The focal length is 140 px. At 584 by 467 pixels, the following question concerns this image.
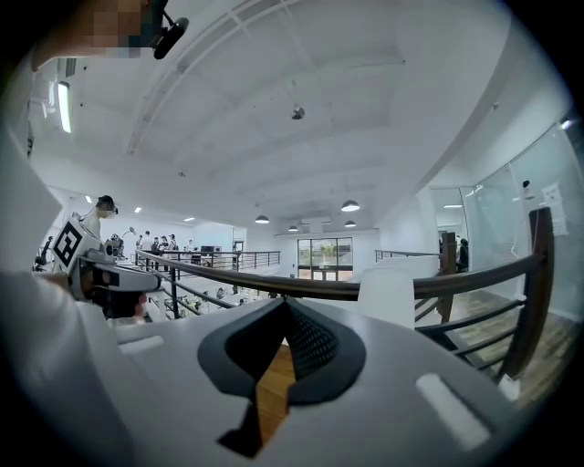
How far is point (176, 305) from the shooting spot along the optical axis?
1.174 meters

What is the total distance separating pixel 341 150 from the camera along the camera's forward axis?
324.1 centimetres

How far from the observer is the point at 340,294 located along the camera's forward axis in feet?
1.658

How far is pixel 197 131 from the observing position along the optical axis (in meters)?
2.427

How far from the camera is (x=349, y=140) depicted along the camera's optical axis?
2856 mm

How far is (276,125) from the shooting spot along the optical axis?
2.537 metres

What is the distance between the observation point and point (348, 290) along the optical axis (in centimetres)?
49.6

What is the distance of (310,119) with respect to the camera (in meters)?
2.388

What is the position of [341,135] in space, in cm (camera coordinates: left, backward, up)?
(-116.7, -273.0, 226.2)

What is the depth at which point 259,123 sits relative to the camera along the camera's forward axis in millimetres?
2470
